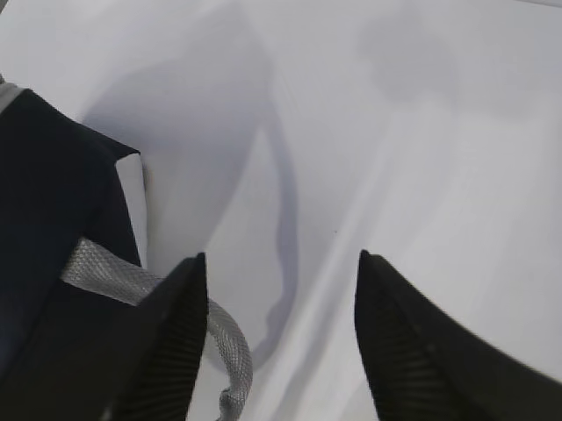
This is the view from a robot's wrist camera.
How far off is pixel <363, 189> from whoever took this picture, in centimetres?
28.1 centimetres.

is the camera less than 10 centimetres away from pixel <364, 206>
No.

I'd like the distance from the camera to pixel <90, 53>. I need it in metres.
0.407 metres.

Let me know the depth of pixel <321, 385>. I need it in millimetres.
261 millimetres.

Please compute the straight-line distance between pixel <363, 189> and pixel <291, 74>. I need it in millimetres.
105 millimetres.

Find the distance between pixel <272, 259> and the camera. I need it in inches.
11.6 inches.

